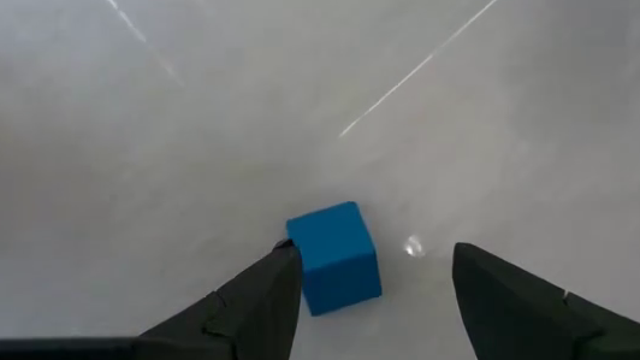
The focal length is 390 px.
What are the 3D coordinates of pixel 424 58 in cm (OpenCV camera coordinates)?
(4.8, -5.6, 17.8)

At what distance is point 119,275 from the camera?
16.6cm

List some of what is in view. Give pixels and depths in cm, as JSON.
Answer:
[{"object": "blue cube", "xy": [335, 257], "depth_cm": 14.3}]

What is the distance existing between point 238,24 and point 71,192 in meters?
0.10

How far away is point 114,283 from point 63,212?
0.04 meters

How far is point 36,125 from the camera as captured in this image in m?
0.17

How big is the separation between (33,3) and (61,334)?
145 mm

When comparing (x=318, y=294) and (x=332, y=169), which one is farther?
(x=332, y=169)

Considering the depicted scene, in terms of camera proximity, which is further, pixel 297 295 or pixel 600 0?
pixel 600 0

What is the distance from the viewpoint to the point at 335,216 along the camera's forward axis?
0.15 m

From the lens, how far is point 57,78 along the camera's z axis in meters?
0.18

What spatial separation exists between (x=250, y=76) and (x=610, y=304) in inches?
7.48

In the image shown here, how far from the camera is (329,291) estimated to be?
14.9cm

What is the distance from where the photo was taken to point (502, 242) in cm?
16.7

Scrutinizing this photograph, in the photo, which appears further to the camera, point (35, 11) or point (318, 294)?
point (35, 11)

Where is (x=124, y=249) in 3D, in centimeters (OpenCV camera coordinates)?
(-8.2, 2.9, 16.8)

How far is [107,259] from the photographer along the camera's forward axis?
0.17 metres

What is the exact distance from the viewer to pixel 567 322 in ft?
0.20
